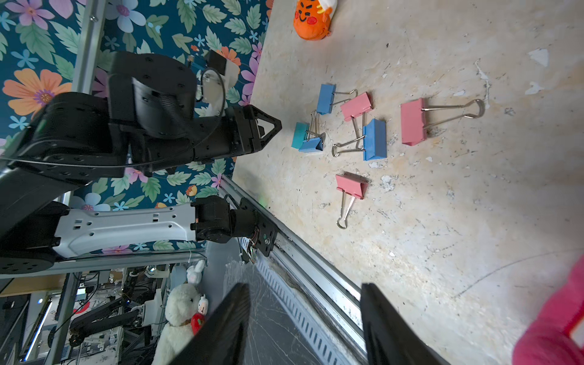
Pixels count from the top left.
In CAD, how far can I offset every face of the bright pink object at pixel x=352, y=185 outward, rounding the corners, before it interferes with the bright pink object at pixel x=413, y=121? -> 0.074 metres
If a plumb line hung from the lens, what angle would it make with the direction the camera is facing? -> 52°
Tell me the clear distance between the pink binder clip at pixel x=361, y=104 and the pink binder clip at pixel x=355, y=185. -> 0.084 metres
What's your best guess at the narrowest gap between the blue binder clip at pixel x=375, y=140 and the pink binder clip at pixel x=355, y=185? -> 0.027 metres
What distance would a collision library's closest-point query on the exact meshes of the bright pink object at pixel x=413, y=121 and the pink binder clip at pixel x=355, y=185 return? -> 0.075 metres
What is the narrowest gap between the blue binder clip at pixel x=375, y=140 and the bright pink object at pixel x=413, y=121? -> 0.029 metres
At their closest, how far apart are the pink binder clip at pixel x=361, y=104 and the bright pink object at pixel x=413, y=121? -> 0.054 metres
